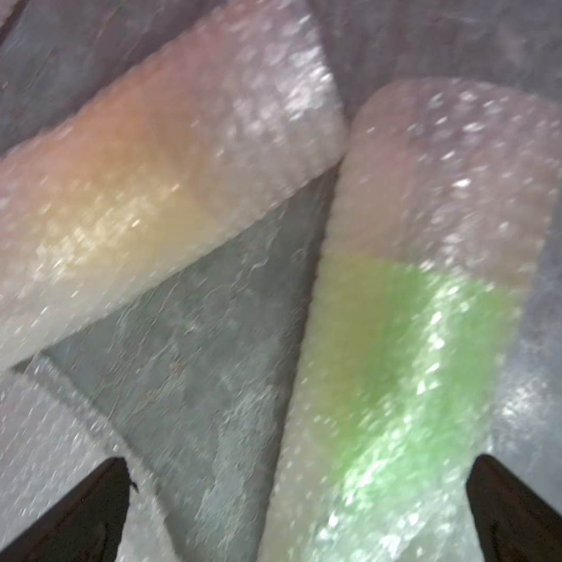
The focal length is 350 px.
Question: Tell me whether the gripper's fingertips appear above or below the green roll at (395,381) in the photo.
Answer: below

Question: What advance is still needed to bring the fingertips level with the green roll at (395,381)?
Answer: 4.4 cm

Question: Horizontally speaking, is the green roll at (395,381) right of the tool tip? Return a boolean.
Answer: true

